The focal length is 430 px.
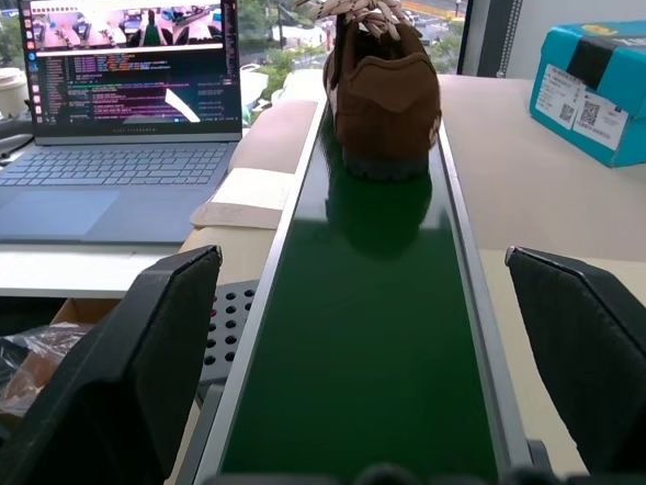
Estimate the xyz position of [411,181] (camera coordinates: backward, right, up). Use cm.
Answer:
(-24.5, 5.0, 3.4)

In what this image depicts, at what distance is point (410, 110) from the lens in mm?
229

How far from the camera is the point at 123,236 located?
427 millimetres

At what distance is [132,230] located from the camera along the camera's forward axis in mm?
433

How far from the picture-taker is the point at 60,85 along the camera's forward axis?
61.0 centimetres

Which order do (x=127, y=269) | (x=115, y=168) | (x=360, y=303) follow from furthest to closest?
(x=115, y=168), (x=127, y=269), (x=360, y=303)

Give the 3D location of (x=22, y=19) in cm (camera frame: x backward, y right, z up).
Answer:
(-60.2, -41.7, 31.1)

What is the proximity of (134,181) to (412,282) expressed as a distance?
430 mm

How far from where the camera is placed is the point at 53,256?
1.347ft

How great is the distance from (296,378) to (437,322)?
5.6 centimetres

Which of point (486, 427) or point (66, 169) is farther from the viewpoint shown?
point (66, 169)

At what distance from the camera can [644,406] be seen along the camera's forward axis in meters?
0.060

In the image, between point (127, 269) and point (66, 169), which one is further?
point (66, 169)

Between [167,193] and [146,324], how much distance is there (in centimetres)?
44.8

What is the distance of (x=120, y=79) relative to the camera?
1.985 ft

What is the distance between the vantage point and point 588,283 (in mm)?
75

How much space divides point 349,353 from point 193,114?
537 millimetres

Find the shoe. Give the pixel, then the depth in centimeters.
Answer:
(383, 87), 22.9 centimeters
